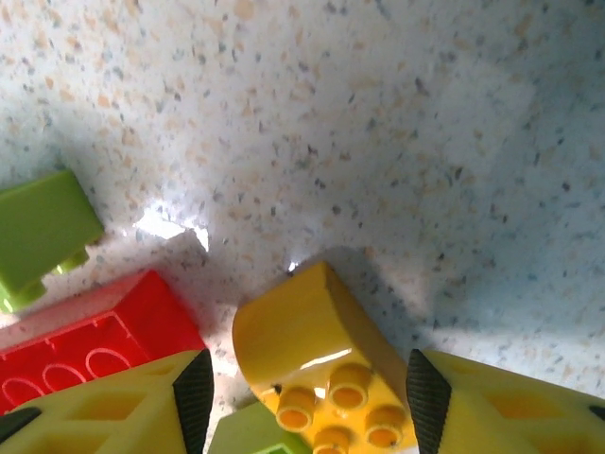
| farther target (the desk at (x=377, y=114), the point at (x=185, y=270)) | the point at (x=185, y=270) |
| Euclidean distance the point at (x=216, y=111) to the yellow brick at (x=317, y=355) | 6.1 cm |
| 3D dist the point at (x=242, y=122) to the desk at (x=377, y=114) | 3.1 cm |
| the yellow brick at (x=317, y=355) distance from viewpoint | 8.5 cm |
